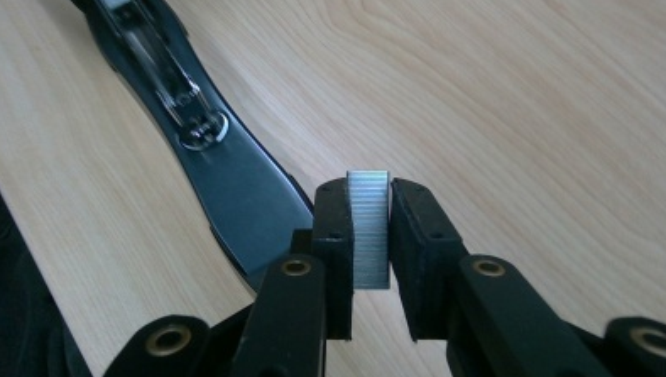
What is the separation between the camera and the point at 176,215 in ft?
0.675

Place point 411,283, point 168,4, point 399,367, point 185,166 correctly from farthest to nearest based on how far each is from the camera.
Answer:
1. point 168,4
2. point 185,166
3. point 399,367
4. point 411,283

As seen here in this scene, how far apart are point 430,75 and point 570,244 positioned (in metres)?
0.128

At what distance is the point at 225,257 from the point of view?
19.7cm

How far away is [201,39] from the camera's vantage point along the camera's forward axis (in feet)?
0.816

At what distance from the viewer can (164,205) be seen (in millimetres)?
208

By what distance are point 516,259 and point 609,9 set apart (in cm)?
19.7

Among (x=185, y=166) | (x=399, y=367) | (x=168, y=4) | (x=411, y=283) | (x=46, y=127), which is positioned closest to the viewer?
(x=411, y=283)

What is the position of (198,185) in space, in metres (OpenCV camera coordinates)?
(-0.072, -0.002, 0.199)

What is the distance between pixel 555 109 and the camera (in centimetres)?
22.4

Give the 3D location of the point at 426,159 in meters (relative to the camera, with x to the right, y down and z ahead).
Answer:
(0.055, -0.017, 0.214)

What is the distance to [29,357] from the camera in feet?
0.851

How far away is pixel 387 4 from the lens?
25.6 centimetres

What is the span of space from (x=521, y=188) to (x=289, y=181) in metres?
0.130

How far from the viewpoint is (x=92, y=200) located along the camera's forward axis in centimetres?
21.0

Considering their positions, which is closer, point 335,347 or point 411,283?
point 411,283

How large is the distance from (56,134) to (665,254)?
1.162 feet

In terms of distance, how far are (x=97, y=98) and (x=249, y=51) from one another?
10.1cm

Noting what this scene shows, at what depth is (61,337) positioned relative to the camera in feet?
0.871

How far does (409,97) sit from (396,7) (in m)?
0.074

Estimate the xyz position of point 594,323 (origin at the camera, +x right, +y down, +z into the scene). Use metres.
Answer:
(0.130, 0.068, 0.181)

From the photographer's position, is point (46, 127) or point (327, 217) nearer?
point (327, 217)

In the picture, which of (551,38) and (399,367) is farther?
(551,38)
